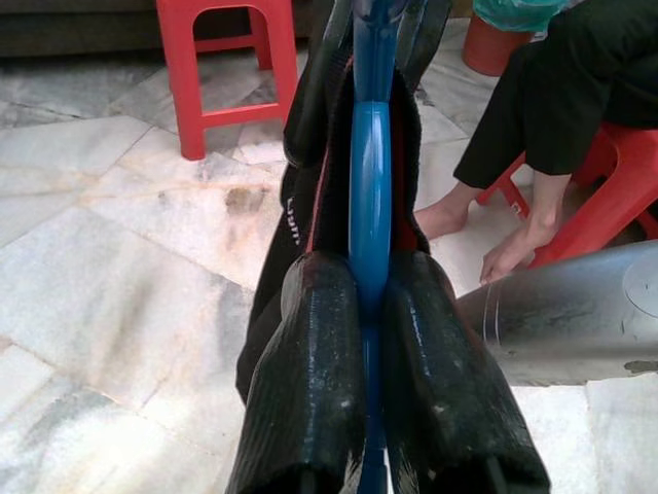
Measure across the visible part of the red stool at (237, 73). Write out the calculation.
Actual span ≈ 30.3 cm
Edges: (169, 80), (296, 67)
Apparent span = √((296 - 169)² + (80 - 67)²) = 128 px
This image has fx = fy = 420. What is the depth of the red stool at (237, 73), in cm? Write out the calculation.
Depth = focal length · actual span / apparent span = 420 · 30.3 / 128 = 99.4 cm
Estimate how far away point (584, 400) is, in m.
0.86
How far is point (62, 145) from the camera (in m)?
1.08
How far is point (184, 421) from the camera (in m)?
0.77
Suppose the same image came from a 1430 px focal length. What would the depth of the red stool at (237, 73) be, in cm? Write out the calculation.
Depth = focal length · actual span / apparent span = 1430 · 30.3 / 128 = 338.5 cm
